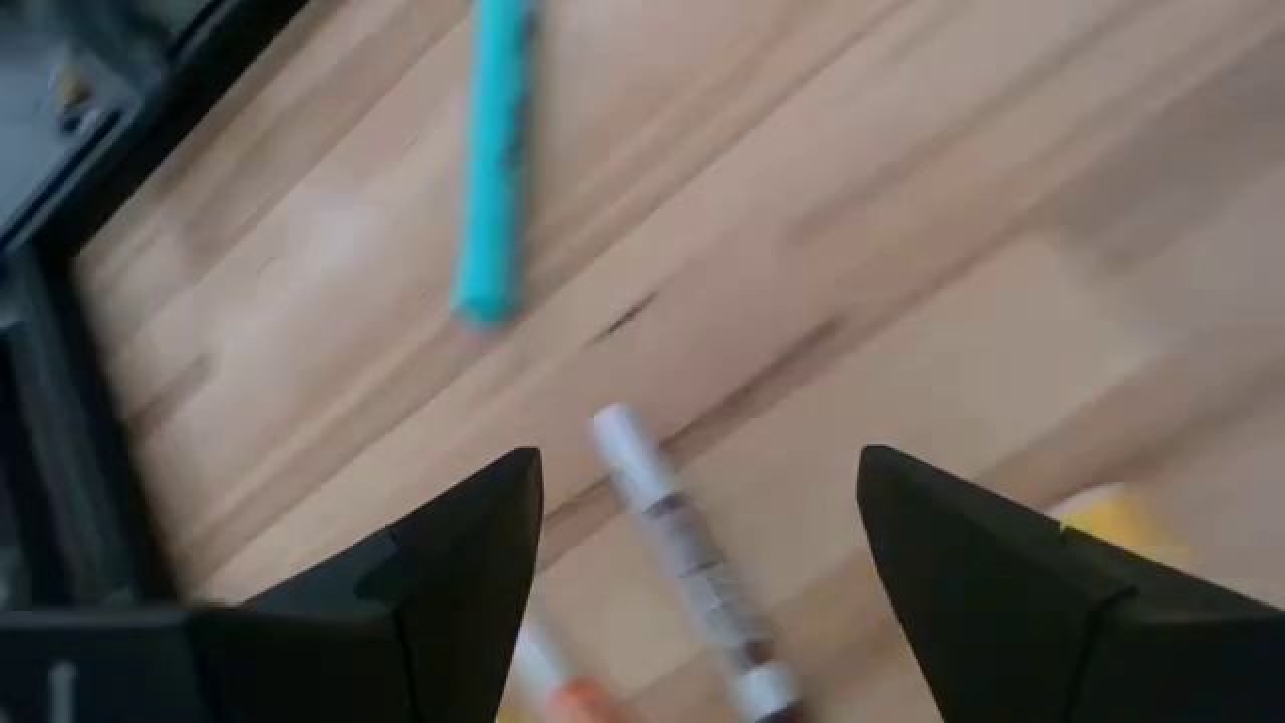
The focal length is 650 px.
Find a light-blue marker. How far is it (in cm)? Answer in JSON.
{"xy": [484, 300], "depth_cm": 20.2}
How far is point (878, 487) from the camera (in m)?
0.10
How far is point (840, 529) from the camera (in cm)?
16.8
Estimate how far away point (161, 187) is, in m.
0.29
